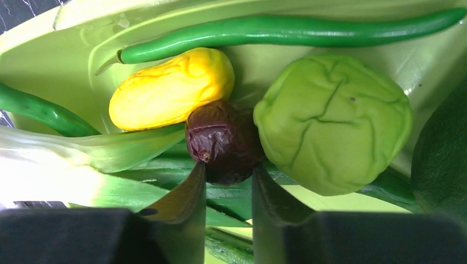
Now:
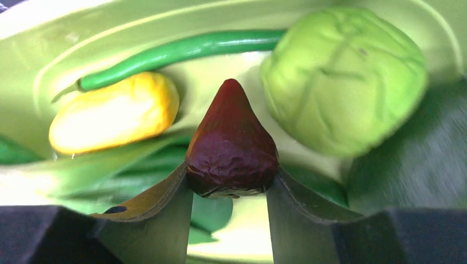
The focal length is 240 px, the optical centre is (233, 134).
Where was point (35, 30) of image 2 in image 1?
[90, 22]
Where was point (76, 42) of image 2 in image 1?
[126, 28]
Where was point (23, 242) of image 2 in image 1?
on the gripper
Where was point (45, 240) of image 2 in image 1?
on the gripper
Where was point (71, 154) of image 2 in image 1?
[120, 131]
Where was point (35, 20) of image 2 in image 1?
[91, 14]
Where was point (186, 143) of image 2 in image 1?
hidden
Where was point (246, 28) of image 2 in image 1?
[300, 15]
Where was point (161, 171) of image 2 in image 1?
hidden
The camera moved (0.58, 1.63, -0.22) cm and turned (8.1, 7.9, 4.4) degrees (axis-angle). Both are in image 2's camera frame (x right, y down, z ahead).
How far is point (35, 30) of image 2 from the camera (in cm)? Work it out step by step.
Same point in image 1: (90, 22)
Lens distortion: small
Corrected for the turn = (90, 22) rotated by (-8.1, -7.9, -4.4) degrees = (43, 65)
Disparity in y = 65 - 30 = 35 px
Pixels from centre = 65 - 134 = -69 px
Depth = (focal length * move down - pixels from centre * move ahead) / disparity = (240 * 1.63 - (-69) * (-0.22)) / 35 = (391.2 - 15.18) / 35 = 376.02 / 35 = 10.7 cm
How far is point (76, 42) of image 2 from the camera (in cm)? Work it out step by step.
Same point in image 1: (126, 28)
Lens distortion: small
Corrected for the turn = (126, 28) rotated by (-8.1, -7.9, -4.4) degrees = (83, 70)
Disparity in y = 70 - 42 = 28 px
Pixels from centre = 70 - 134 = -64 px
Depth = (focal length * move down - pixels from centre * move ahead) / disparity = (240 * 1.63 - (-64) * (-0.22)) / 28 = (391.2 - 14.08) / 28 = 377.12 / 28 = 13.5 cm
